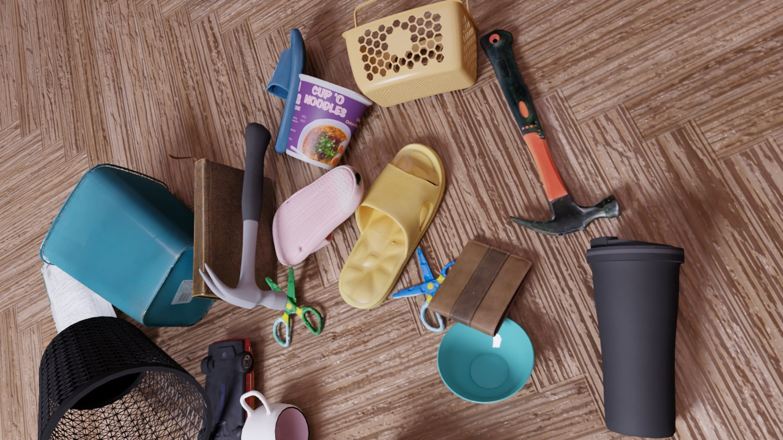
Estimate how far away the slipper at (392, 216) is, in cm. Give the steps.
Edge pixels: (433, 150), (345, 302)
Real size parallel to the image plane ≈ 25.6 cm
Size in pixels = √((433 − 345)² + (302 − 150)²) = 176 px
Focal length ≈ 560 px
Depth = focal length × real size / size in pixels = 560 × 25.6 / 176 = 81.5 cm
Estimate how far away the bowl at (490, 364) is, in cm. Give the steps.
Edge pixels: (436, 361), (534, 361)
Real size parallel to the image plane ≈ 12.6 cm
Size in pixels = 534 − 436 = 98 px
Depth = focal length × real size / size in pixels = 560 × 12.6 / 98 = 72.0 cm
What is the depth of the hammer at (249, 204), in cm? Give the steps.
Edge pixels: (251, 123), (270, 309)
Real size parallel to the image plane ≈ 28.7 cm
Size in pixels = √((270 − 251)² + (309 − 123)²) = 187 px
Depth = focal length × real size / size in pixels = 560 × 28.7 / 187 = 85.9 cm
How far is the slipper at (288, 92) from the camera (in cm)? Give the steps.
Edge pixels: (300, 31), (275, 148)
Real size parallel to the image plane ≈ 19.9 cm
Size in pixels = √((300 − 275)² + (148 − 31)²) = 120 px
Depth = focal length × real size / size in pixels = 560 × 19.9 / 120 = 92.9 cm
